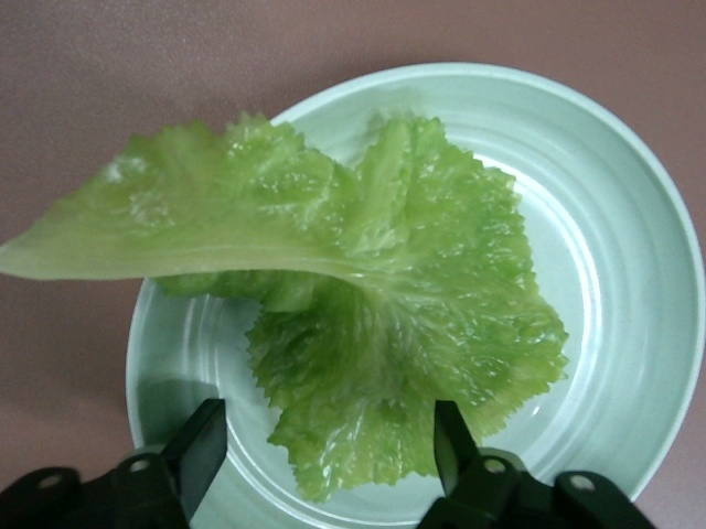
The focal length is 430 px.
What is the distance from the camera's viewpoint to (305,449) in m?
0.134

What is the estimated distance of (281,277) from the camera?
122mm

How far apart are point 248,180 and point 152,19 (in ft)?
0.218

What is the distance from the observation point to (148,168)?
0.305 feet

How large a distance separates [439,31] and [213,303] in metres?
0.118

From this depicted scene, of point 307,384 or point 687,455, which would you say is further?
point 687,455

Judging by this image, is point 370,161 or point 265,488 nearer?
point 370,161

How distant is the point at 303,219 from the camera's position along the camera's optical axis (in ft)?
0.373

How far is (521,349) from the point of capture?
151 mm

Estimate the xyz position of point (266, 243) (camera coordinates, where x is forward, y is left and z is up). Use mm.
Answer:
(106, 22, 7)

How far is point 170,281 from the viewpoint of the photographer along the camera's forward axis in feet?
0.361

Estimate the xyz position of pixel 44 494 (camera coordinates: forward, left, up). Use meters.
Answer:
(0.099, 0.073, -0.052)

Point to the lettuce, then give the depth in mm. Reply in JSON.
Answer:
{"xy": [375, 320], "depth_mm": 129}

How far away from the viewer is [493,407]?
15.3 centimetres

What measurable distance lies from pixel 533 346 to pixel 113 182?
13.8 centimetres

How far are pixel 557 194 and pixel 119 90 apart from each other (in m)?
0.149

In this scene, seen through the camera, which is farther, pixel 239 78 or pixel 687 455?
pixel 687 455

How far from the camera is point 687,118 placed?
0.552 feet
